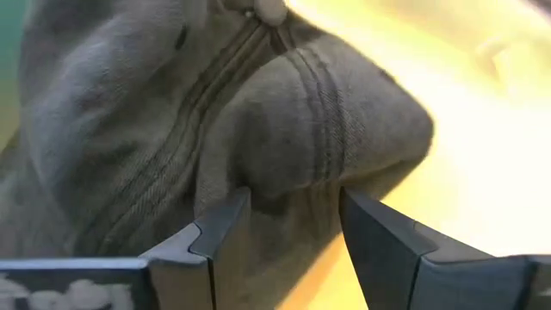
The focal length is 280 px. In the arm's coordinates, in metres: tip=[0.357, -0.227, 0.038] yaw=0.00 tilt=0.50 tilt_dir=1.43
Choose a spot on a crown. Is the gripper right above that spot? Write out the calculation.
Crown: pixel (296, 129)
Spot straight below the gripper: (298, 203)
Gap right in the picture ≈ -0.003 m
Gap up in the picture ≈ 0.026 m
Picture right, in the arm's axes = (cos(yaw), sin(yaw)) = (cos(0.00), sin(0.00)) = (1.000, 0.000)
Picture up, in the arm's axes = (-sin(yaw), cos(yaw)) = (0.000, 1.000)
Move = gap right × picture right + gap up × picture up = -0.003 × (1.000, 0.000) + 0.026 × (0.000, 1.000) = (-0.003, 0.026) m
Goal = tip + move = (0.357, -0.227) + (-0.003, 0.026) = (0.354, -0.201) m
Length of the move = √((-0.003)² + 0.026²) = 0.026 m
Lined up (within 0.02 m)? 0.026 ≥ 0.02, so no
